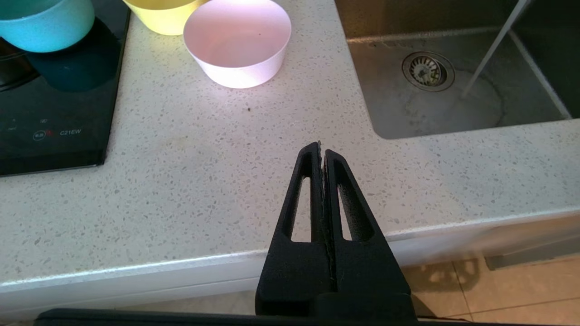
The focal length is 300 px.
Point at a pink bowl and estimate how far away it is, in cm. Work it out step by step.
Pixel: (238, 43)
Edges: (185, 44), (287, 44)
Apparent size = 287 - 185 = 102 px
True size ≈ 11.7 cm
Distance from the camera = focal length * true size / apparent size = 300 * 11.7 / 102 = 34.4 cm
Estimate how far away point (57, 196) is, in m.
0.288
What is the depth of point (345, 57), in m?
0.368
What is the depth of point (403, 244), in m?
0.304
